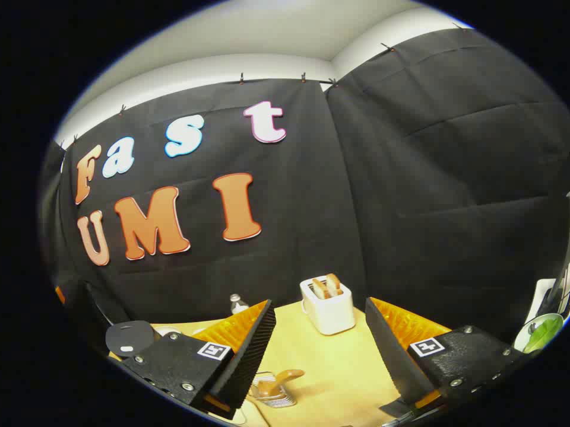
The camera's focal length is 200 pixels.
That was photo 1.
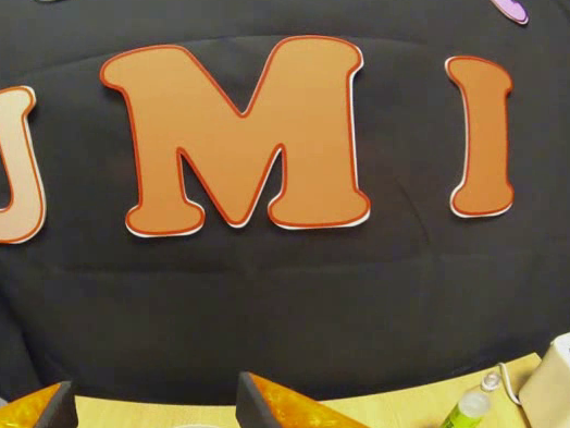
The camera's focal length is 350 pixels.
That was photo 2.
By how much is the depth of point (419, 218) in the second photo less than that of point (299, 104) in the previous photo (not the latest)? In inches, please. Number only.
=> 13.0
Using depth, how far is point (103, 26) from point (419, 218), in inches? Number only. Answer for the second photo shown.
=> 23.4
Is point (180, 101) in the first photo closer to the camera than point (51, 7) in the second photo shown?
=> nope
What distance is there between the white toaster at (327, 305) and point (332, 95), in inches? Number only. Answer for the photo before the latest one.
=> 47.7
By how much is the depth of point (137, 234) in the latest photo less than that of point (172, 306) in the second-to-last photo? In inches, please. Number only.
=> 7.4
